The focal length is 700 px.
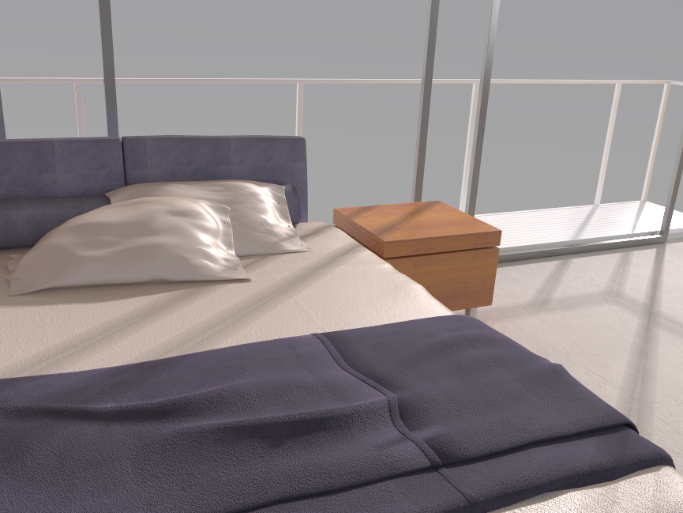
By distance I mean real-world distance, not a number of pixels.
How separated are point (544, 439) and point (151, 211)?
1.65 m

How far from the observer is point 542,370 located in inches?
75.6

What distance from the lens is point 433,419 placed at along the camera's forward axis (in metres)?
1.67

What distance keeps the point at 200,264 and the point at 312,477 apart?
125 cm

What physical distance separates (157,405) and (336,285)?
1042 mm

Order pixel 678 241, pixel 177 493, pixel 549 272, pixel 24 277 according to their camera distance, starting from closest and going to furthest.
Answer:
pixel 177 493, pixel 24 277, pixel 549 272, pixel 678 241

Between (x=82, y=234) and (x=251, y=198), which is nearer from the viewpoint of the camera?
(x=82, y=234)

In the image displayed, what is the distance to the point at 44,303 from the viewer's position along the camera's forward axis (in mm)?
2268

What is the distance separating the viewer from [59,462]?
1441mm

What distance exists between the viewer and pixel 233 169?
10.4ft

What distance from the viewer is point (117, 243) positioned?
2480mm

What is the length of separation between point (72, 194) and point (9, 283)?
610 mm

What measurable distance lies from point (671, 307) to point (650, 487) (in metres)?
2.77

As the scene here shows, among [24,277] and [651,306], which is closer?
[24,277]

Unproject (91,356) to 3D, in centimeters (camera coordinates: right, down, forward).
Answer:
(-70, 28, 195)

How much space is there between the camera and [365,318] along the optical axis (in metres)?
2.28

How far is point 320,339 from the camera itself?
208cm

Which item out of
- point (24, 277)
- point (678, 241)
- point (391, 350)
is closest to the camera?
point (391, 350)

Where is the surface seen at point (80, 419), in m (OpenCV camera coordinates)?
(-0.60, 0.37, 1.59)

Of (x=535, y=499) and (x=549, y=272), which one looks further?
(x=549, y=272)

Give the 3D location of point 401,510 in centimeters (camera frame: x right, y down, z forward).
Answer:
(12, 50, 137)

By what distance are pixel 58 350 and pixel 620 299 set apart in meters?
3.23

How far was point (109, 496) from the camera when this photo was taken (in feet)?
4.44
